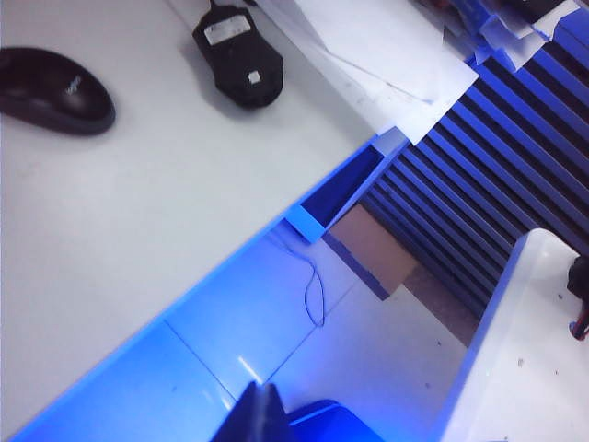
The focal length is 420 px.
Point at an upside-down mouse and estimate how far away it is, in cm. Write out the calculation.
Pixel: (236, 58)
Edge pixels: (212, 72), (262, 36)
Size in pixels = sqrt((262 - 212)^2 + (72 - 36)^2) = 62 px
True size ≈ 6.2 cm
Distance = focal length * true size / size in pixels = 420 * 6.2 / 62 = 42.0 cm
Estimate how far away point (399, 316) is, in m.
1.26
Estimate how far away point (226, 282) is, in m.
1.12
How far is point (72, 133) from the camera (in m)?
0.34
